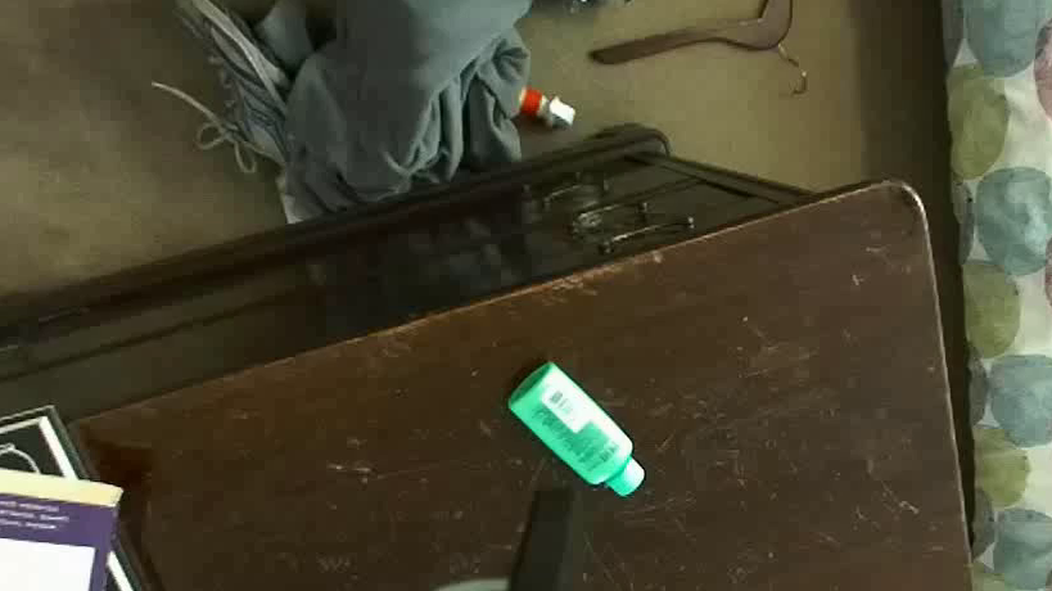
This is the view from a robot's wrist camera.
<question>Assess: is the bottle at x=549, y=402 too wide for a finger spread of 1 inch? Return a boolean.</question>
<answer>True</answer>
<question>The bottle: which way does the shoe have to move to get there, right or left?</question>
<answer>Right</answer>
<question>The shoe doesn't move. Which direction in the frame, up or down, does the bottle have to travel to reach it?</question>
<answer>Up</answer>
<question>Does moving the bottle to where the shoe is mean moving it farther from the camera or closer to the camera?</question>
<answer>Farther</answer>
